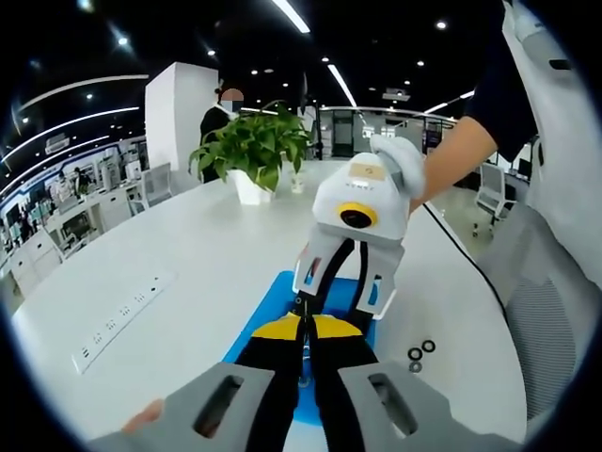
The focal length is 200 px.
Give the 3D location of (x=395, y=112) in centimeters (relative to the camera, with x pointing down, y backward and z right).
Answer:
(-333.5, -467.2, 262.9)

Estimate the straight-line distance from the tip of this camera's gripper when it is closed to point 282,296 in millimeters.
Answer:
131

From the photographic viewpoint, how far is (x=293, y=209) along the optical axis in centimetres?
60.6

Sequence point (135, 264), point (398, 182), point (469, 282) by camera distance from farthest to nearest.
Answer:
point (135, 264) > point (469, 282) > point (398, 182)

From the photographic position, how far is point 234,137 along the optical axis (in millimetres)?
536

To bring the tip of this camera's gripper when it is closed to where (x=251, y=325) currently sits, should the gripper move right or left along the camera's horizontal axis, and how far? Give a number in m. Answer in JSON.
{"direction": "left", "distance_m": 0.057}

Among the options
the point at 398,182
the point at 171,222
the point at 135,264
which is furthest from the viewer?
the point at 171,222

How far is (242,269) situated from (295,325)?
26.3cm

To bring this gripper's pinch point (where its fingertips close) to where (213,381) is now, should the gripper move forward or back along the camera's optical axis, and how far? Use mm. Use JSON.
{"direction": "back", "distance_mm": 72}

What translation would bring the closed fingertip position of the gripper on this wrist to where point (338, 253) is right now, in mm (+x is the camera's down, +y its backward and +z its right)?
(-34, -64, 27)

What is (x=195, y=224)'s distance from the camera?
538 mm

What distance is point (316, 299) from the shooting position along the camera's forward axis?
164mm

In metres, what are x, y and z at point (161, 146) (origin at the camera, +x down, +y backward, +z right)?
(-1.314, -2.421, -2.345)

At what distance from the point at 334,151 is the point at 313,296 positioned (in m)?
5.84

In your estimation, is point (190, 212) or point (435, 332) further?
point (190, 212)

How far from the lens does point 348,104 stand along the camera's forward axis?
4854mm

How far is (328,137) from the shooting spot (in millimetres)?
5313

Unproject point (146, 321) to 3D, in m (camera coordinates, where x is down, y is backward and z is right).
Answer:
(0.146, -0.207, -0.245)

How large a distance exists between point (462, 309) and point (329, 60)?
4.35 meters

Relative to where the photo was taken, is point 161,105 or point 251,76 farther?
point 251,76

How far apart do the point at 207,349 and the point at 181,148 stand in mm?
3174

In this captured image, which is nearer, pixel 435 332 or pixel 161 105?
pixel 435 332

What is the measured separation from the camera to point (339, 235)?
17.8 cm

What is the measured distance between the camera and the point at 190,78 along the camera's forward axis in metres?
2.15

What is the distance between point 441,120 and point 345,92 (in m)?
3.03

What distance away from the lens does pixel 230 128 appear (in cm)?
56.6

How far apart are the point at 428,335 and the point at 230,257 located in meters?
0.37
